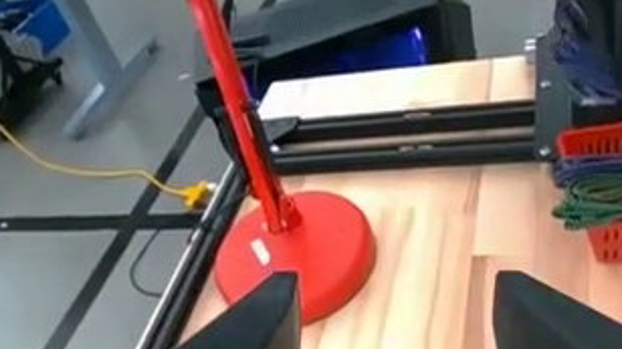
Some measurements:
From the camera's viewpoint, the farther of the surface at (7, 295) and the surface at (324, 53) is the surface at (7, 295).
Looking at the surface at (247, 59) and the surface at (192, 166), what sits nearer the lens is the surface at (247, 59).
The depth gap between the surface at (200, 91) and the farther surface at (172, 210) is 0.88 meters.
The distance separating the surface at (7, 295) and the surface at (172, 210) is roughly 0.58 meters.
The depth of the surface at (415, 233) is 0.59 meters.
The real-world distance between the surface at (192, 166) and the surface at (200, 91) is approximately 1.08 meters.
